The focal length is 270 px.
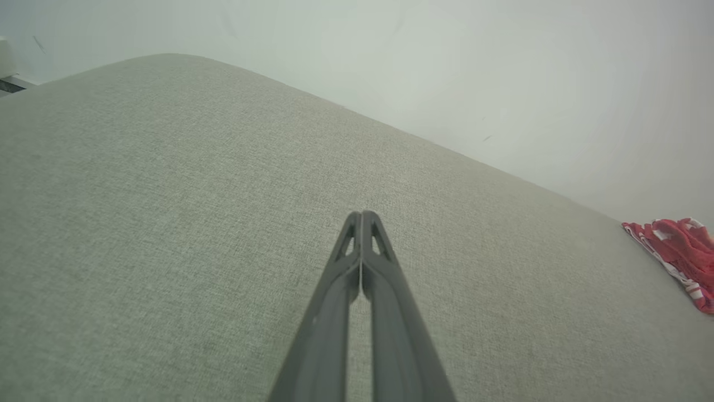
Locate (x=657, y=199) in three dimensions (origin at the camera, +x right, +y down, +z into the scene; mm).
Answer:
(760, -33, 647)

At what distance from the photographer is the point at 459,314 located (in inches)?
8.00

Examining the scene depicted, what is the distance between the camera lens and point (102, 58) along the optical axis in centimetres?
58.3

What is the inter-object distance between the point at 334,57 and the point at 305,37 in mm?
67

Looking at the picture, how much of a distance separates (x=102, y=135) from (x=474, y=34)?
584 mm

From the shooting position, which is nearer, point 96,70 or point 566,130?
point 96,70

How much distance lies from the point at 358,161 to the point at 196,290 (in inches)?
7.95

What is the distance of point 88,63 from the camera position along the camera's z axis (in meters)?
0.590

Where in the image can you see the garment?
[678, 251]

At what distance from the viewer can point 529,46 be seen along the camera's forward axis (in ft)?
1.637

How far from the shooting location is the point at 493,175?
1.406 feet

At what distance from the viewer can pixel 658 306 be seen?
0.304m

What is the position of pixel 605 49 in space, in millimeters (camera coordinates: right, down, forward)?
(469, -308, 485)

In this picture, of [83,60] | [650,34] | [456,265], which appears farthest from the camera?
[83,60]

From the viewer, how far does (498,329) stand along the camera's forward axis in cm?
20.6

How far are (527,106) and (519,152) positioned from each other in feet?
0.346

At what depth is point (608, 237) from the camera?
40.2 centimetres

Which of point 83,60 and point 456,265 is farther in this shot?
point 83,60
